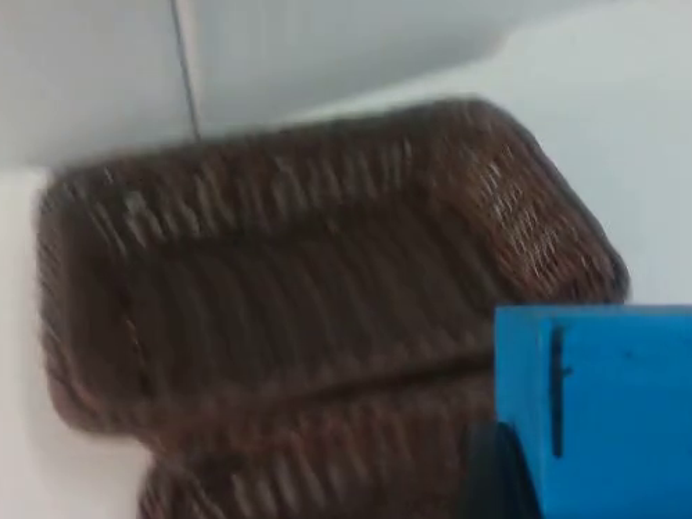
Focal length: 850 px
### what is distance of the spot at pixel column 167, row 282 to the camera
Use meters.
0.519 m

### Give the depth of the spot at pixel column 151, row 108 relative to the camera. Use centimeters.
60.3 cm

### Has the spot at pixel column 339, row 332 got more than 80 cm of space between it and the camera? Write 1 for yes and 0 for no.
0

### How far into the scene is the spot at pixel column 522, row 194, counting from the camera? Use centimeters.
51.6 cm

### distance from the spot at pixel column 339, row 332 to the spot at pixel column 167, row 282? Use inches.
4.4 in

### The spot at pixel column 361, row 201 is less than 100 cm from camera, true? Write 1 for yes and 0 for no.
1

